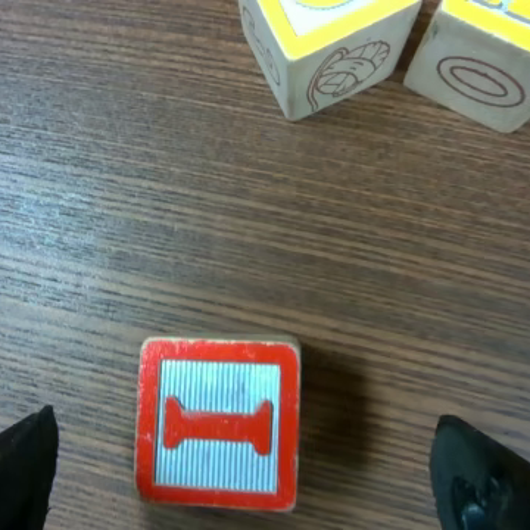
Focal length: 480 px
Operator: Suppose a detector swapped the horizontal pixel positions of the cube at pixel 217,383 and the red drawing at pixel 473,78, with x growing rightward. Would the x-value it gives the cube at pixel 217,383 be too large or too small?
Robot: too large
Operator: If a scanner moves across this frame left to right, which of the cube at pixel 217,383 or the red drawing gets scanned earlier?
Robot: the cube
